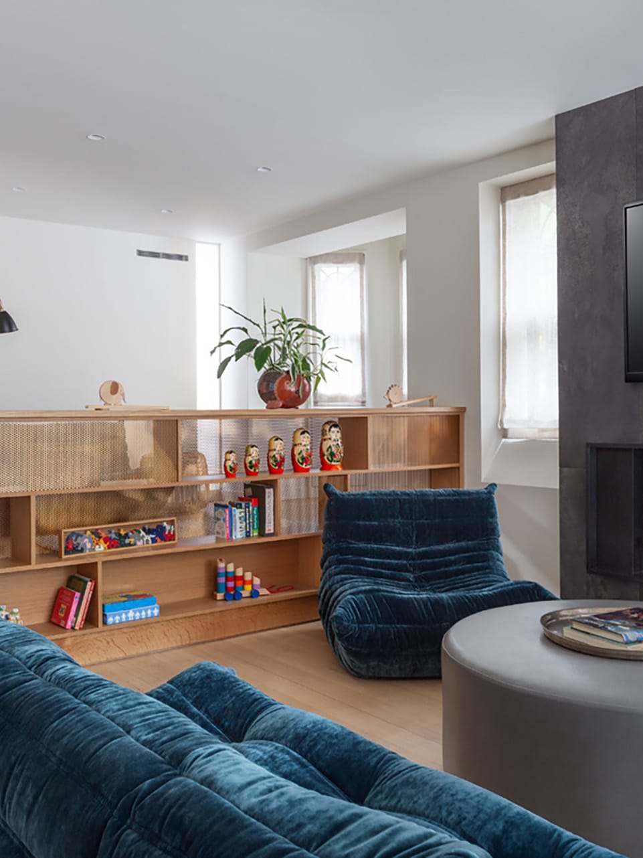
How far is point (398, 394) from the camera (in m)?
4.988
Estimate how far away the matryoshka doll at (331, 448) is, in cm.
463.3
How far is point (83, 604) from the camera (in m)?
3.838
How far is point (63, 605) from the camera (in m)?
3.811
